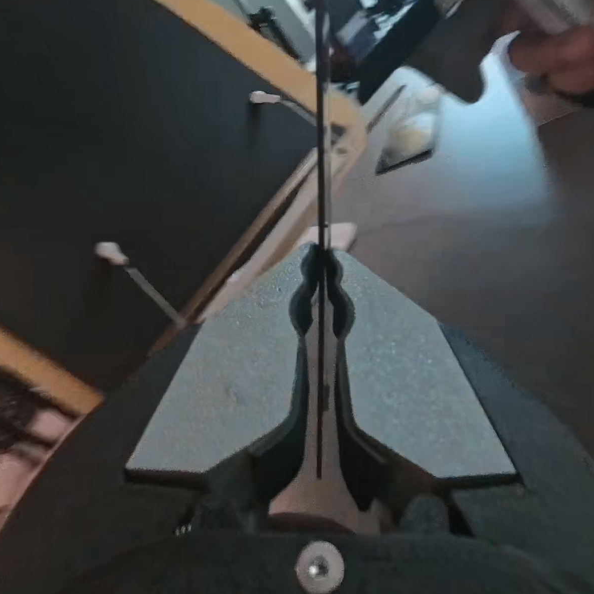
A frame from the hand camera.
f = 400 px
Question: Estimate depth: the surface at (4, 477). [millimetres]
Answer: About 2753 millimetres from the camera.

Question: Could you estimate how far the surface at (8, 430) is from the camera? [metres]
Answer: The depth is 2.266 metres.

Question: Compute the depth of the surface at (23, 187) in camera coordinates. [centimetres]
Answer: Somewhere near 28.9 centimetres.

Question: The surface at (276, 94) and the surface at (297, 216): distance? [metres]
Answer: 0.134 metres

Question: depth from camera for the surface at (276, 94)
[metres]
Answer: The surface at (276, 94) sits about 0.360 metres away.

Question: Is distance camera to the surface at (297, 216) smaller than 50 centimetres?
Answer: Yep

